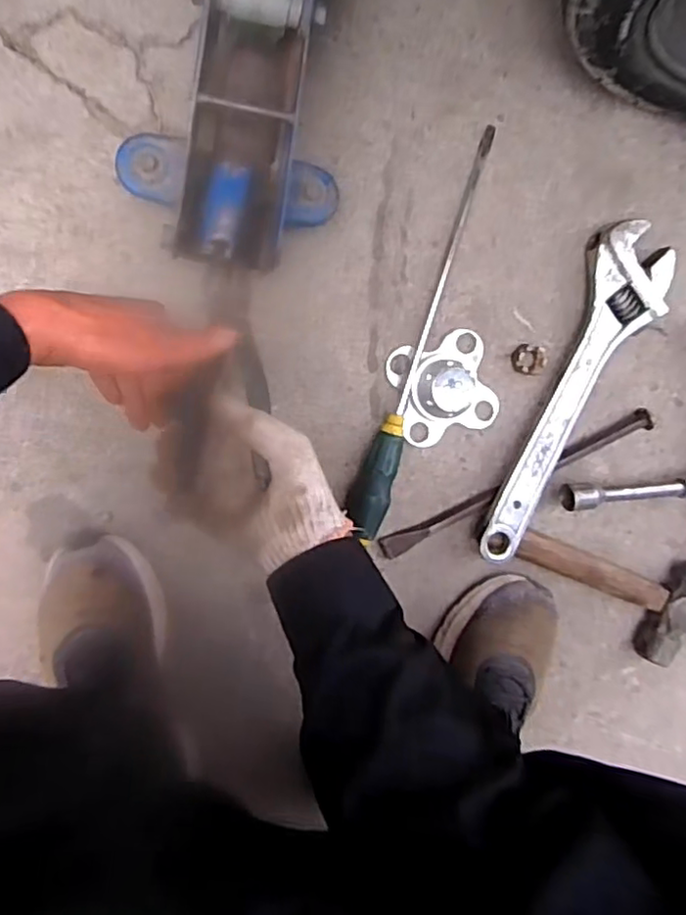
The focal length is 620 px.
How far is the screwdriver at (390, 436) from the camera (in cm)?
59.6
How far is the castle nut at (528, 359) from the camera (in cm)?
61.3
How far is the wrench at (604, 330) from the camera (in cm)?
61.3
